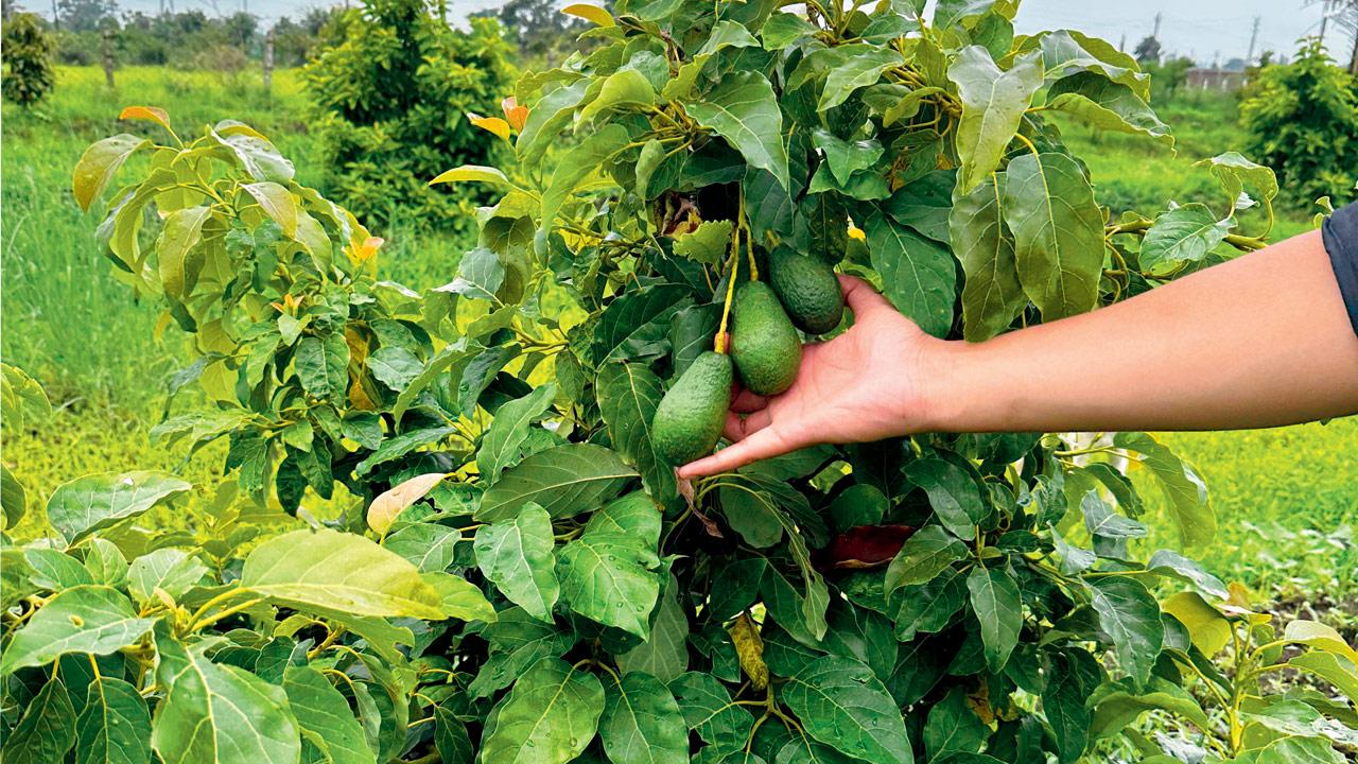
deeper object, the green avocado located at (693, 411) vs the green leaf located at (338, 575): the green avocado
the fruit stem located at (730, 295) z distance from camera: 113.5 cm
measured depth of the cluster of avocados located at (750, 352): 111.2 cm
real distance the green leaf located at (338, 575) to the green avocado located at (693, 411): 29.3 cm
